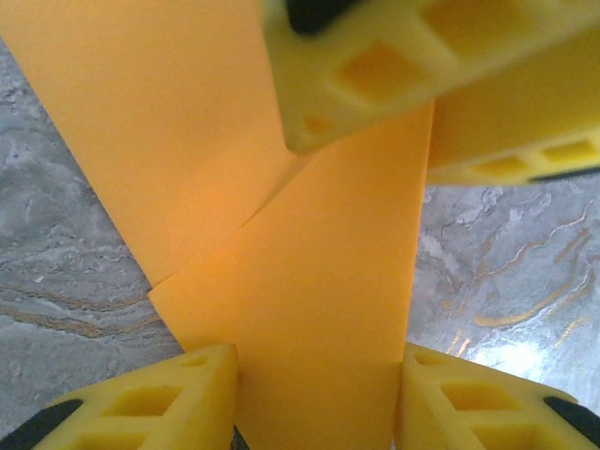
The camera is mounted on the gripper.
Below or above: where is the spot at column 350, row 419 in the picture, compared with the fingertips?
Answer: In the picture, the spot at column 350, row 419 is below the fingertips.
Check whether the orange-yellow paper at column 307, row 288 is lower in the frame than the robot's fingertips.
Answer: No.
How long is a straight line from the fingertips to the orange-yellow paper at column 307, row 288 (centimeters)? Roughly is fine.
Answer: The orange-yellow paper at column 307, row 288 sits 2 cm from the gripper's fingertips.
